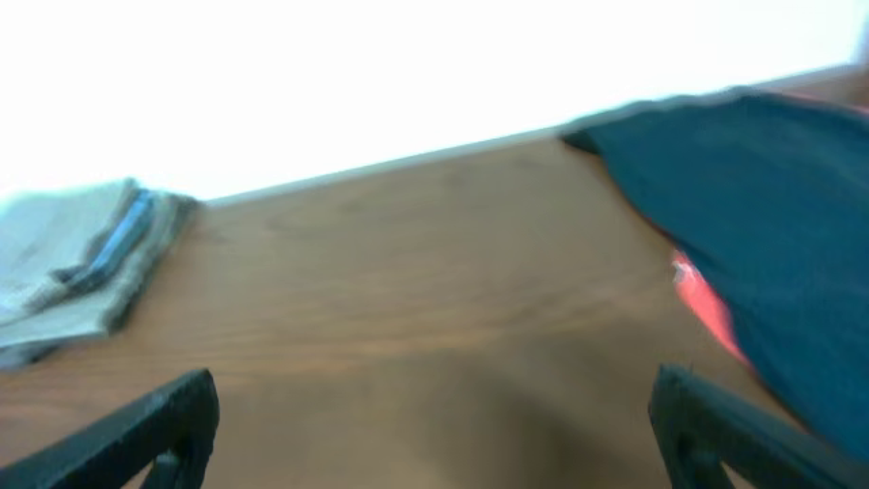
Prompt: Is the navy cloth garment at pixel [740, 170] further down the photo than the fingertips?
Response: No.

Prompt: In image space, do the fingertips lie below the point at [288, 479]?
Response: No.

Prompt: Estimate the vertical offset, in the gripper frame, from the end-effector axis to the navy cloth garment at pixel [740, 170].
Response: Move 3.7 centimetres down.

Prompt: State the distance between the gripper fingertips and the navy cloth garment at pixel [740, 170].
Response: 43.8 centimetres in a straight line.

